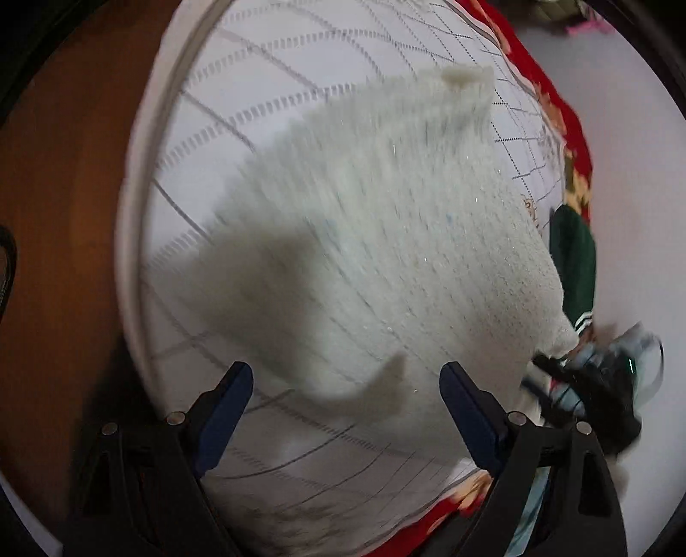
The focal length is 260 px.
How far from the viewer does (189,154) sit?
0.113m

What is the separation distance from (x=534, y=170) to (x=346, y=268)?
407 mm

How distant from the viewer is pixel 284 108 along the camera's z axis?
0.135 meters

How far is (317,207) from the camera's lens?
5.93 inches

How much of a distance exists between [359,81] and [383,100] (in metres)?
0.024

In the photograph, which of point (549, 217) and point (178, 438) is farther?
point (549, 217)

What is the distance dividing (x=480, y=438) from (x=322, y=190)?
0.149 m

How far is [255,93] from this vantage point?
0.125m

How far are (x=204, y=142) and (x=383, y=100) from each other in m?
0.131

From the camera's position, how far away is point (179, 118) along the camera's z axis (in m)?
0.103

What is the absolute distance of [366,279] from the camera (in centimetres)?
17.3

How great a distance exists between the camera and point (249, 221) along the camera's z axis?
137 mm

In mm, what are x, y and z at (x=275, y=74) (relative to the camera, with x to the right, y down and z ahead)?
(-47, -144, 126)

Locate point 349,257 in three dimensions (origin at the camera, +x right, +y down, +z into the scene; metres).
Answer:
(0.003, -0.021, 0.165)

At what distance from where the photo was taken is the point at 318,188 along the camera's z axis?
0.488 ft

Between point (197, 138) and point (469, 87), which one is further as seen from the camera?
point (469, 87)

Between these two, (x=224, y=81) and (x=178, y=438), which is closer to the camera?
(x=178, y=438)

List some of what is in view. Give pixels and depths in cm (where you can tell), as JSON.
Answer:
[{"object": "checked cloth", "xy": [257, 107], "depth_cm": 12.8}, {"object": "fluffy white sweater", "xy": [386, 240]}]
